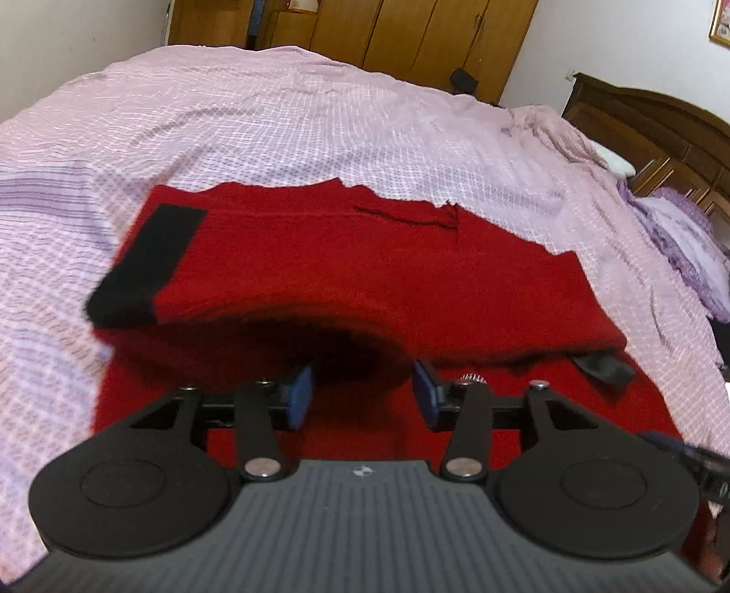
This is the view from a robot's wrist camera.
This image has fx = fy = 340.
How far away from the viewer does pixel 453,173 sit, in cm? Number only.
=> 44.9
Estimate depth: pixel 608,382. (in cm) Number only.
=> 23.6
Do you have the black cuff in sight?
=> Yes
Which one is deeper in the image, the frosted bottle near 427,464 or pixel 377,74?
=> No frosted bottle in view
